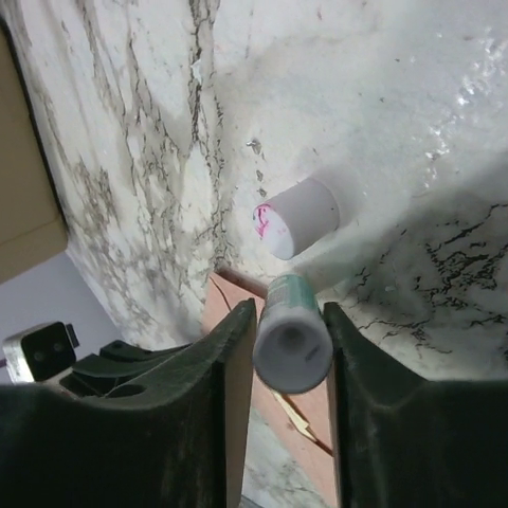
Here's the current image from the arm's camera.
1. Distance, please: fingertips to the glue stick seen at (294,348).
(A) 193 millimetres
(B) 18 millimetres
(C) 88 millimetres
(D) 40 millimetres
(D) 40 millimetres
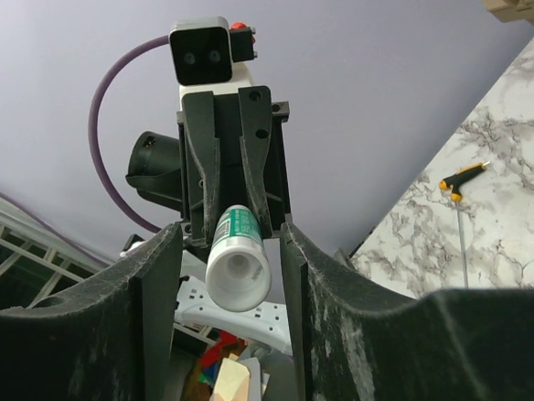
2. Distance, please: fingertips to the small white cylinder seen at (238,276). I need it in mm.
22 millimetres
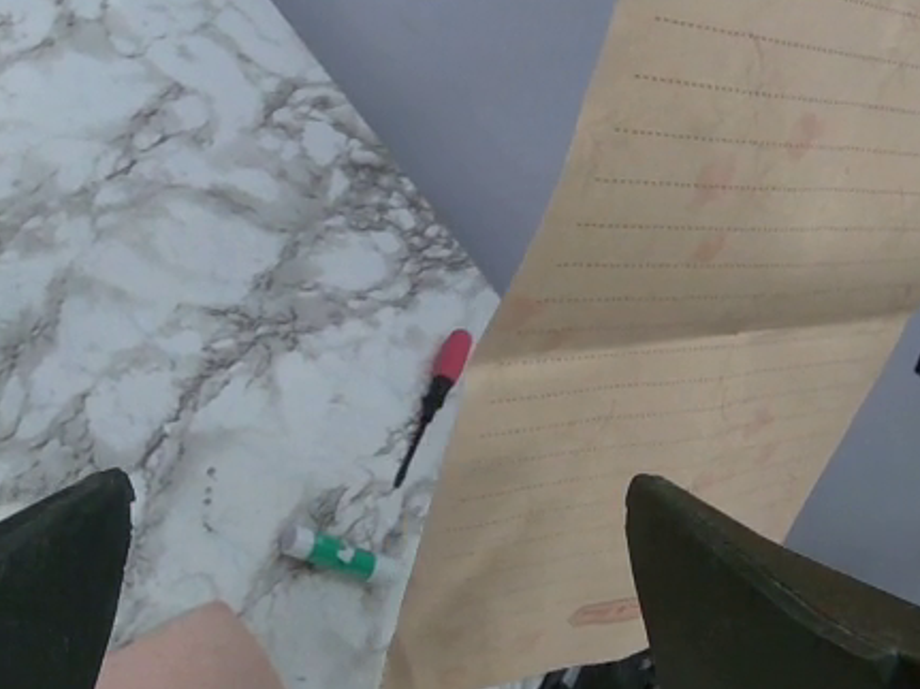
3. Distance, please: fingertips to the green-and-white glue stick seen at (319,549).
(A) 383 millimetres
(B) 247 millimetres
(A) 383 millimetres
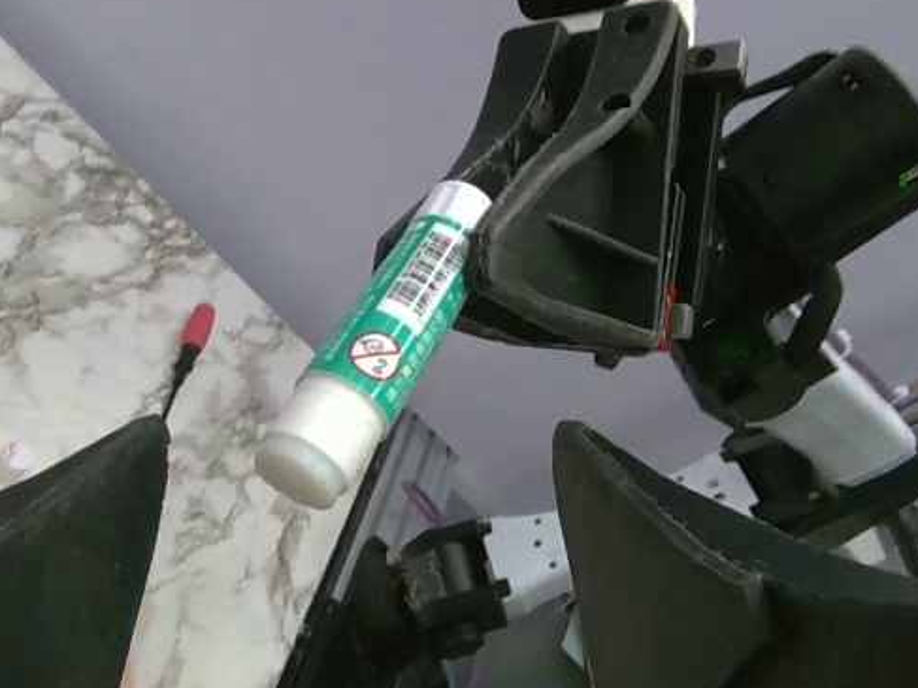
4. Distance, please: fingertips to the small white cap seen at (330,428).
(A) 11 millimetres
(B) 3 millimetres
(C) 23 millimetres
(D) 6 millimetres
(C) 23 millimetres
